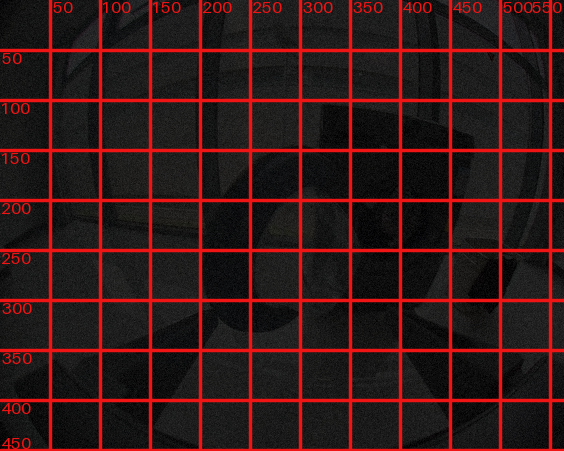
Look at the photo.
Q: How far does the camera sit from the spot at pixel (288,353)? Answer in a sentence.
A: The camera is separated from the spot at pixel (288,353) by 23.5 inches.
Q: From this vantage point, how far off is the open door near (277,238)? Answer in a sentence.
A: From the lens, the open door near (277,238) is about 12.9 inches away.
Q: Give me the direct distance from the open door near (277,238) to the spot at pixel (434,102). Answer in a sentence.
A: The 3D distance between the open door near (277,238) and the spot at pixel (434,102) comes to 50.2 inches.
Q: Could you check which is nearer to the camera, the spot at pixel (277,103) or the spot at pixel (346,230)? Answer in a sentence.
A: Of the spot at pixel (277,103) and the spot at pixel (346,230), the lower depth value goes to the spot at pixel (346,230).
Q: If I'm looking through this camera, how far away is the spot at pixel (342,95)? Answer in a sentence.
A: The camera is separated from the spot at pixel (342,95) by 36.7 inches.
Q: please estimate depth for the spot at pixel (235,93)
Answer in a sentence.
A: The distance from the camera to the spot at pixel (235,93) is 40.5 inches.
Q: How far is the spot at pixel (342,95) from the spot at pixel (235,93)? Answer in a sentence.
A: A straight line from the spot at pixel (342,95) to the spot at pixel (235,93) would be 28.0 inches long.
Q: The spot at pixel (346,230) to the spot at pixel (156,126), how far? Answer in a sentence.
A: The vector from the spot at pixel (346,230) to the spot at pixel (156,126) has a length of 63.9 inches.
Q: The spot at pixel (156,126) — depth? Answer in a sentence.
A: The camera sees the spot at pixel (156,126) at a depth of 46.2 inches.
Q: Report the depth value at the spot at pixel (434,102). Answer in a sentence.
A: From the viewpoint of this photo, the spot at pixel (434,102) is 28.2 inches away.
